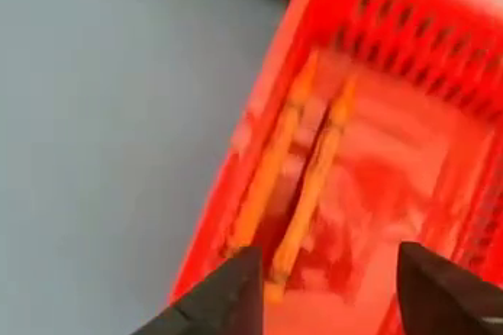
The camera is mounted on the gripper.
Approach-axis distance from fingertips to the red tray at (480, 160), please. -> 9.4 centimetres
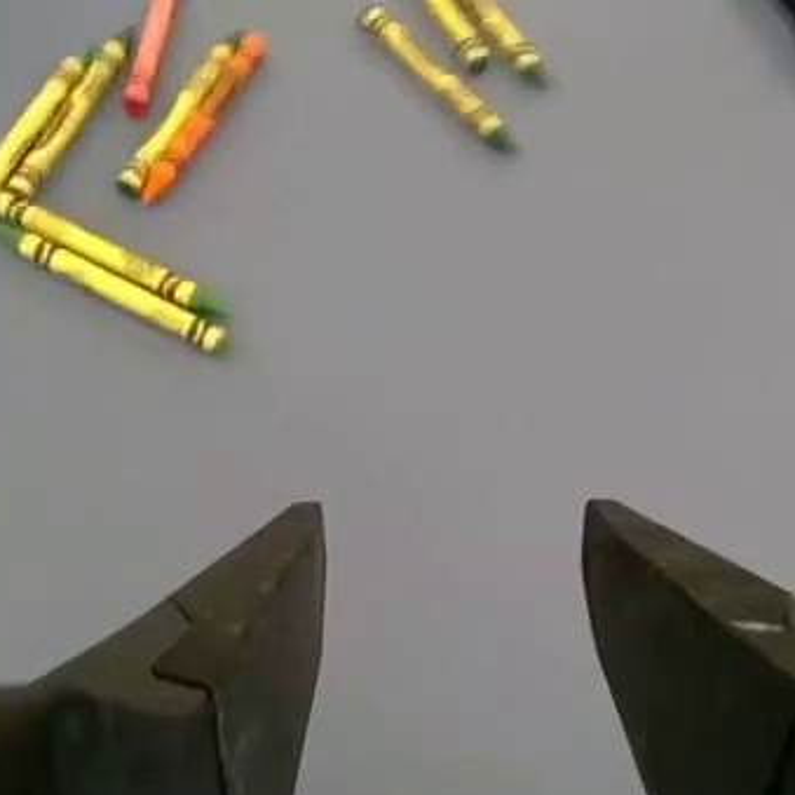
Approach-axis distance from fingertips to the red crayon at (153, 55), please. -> 23.5 centimetres
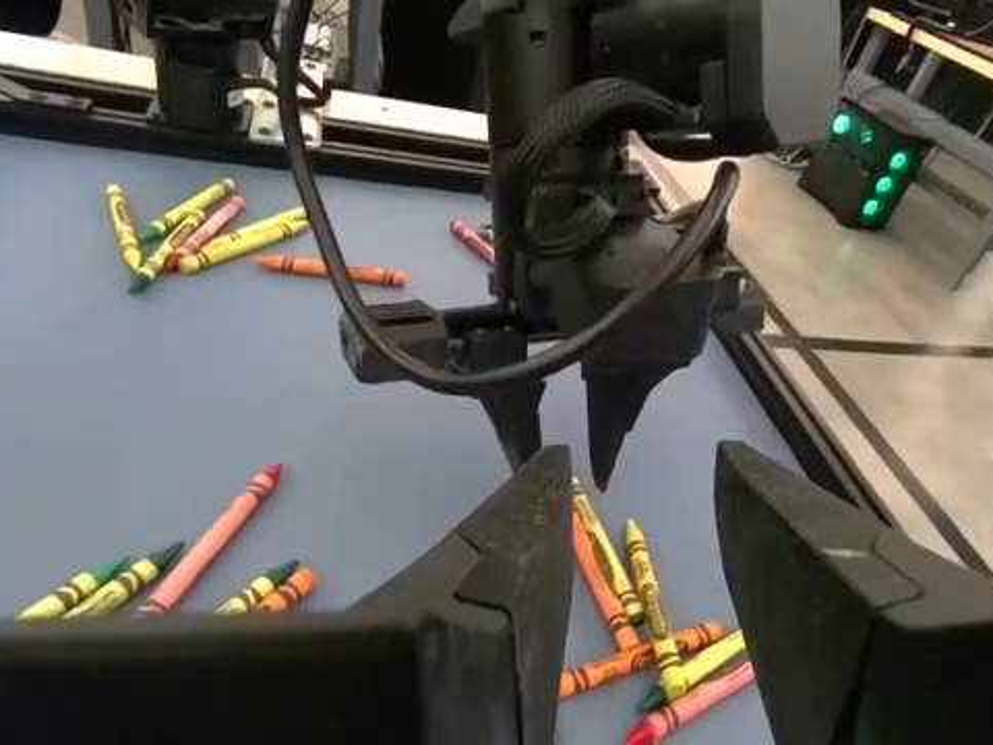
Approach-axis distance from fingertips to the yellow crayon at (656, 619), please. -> 13.2 centimetres
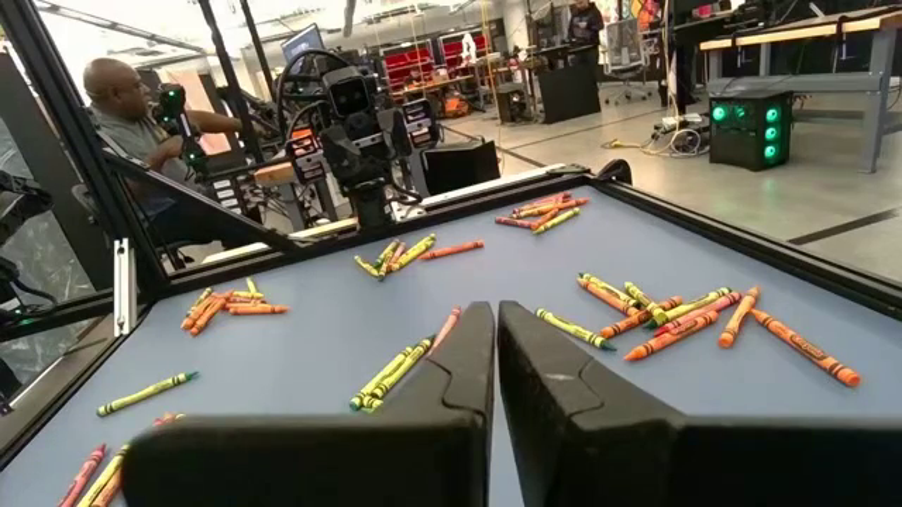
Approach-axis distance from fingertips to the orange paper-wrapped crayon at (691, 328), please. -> 22.3 centimetres
